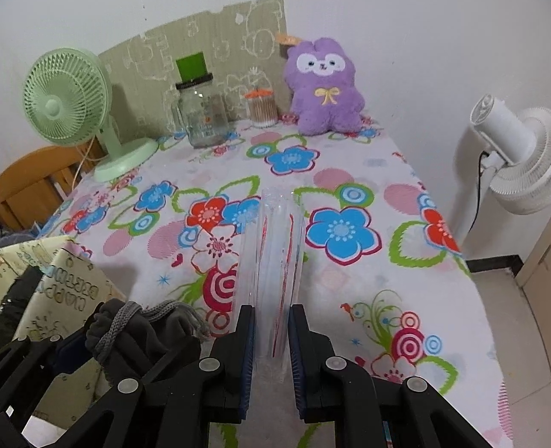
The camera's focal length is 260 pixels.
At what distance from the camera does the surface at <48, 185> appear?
about 67.4 cm
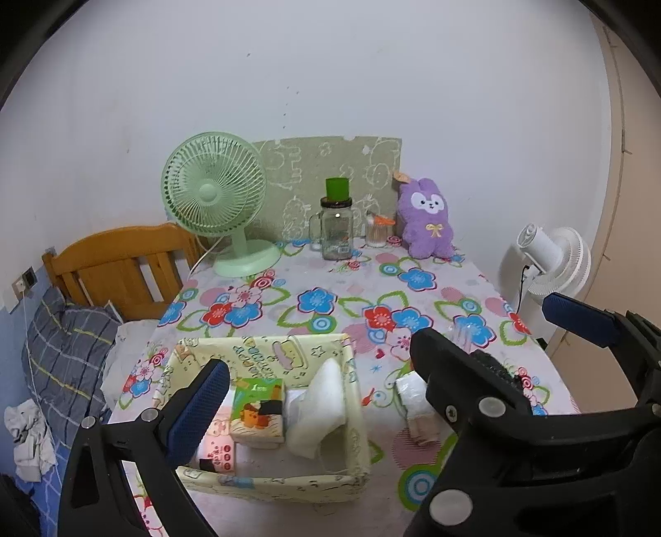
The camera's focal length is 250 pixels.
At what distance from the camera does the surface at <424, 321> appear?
about 41.5 cm
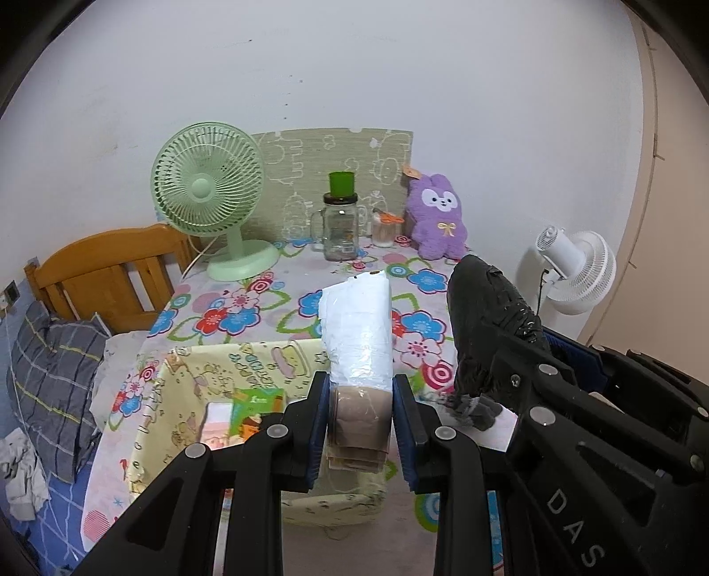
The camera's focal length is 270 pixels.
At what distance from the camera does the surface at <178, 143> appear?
about 31.3 cm
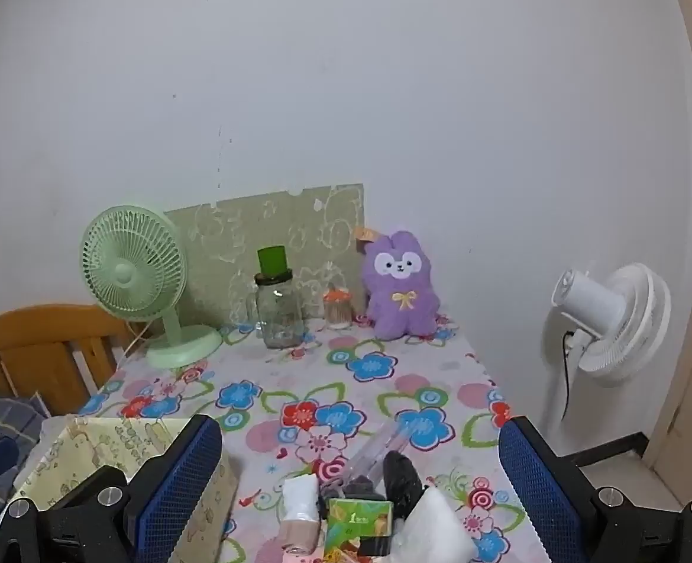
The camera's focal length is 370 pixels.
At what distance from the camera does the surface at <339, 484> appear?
about 33.9 cm
